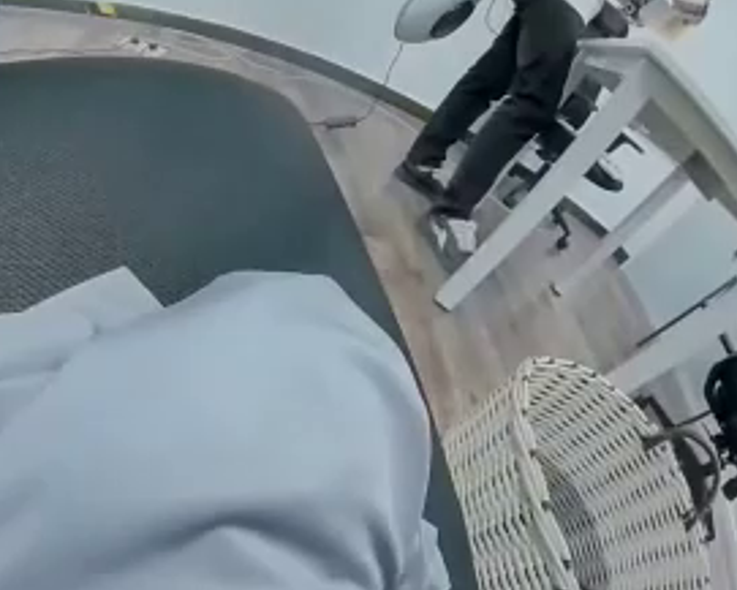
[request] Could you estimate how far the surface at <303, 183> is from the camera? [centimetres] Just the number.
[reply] 24.8
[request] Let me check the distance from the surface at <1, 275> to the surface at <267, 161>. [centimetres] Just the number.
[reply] 16.0
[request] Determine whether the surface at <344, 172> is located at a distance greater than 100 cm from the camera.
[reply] Yes
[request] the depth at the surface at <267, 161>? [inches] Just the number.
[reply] 9.5
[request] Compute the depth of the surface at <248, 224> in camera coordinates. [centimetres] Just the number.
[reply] 20.3
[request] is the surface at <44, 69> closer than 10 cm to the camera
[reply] No
